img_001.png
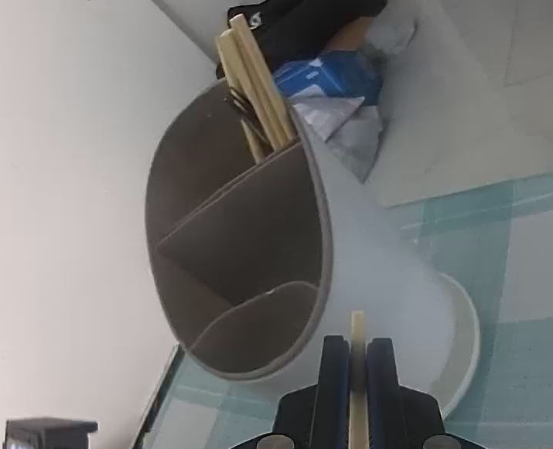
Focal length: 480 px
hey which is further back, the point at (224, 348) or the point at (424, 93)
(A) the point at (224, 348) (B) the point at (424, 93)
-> B
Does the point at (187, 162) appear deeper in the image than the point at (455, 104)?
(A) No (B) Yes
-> A
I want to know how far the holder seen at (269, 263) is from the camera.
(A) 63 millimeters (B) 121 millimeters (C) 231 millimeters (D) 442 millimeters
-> C
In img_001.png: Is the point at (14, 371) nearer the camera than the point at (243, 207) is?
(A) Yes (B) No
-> B
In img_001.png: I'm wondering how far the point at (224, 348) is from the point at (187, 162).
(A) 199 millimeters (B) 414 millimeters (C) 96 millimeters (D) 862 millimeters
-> C
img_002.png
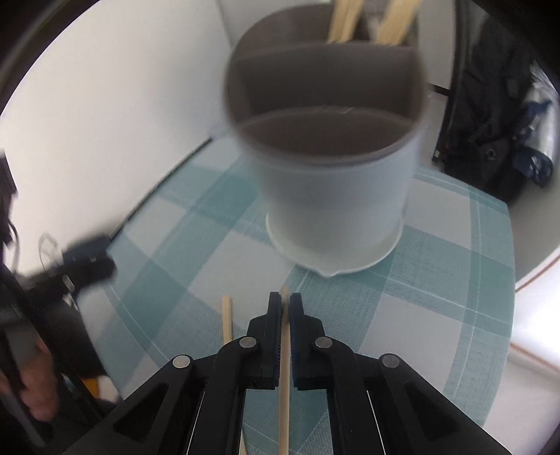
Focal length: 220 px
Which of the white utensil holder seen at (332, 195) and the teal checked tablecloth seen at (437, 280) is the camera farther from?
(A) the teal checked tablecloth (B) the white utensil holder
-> A
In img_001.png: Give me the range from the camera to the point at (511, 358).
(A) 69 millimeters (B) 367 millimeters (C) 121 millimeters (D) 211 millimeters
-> D
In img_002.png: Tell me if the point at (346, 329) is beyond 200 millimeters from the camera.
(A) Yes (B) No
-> B
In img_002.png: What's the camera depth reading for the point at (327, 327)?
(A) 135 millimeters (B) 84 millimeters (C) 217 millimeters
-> A
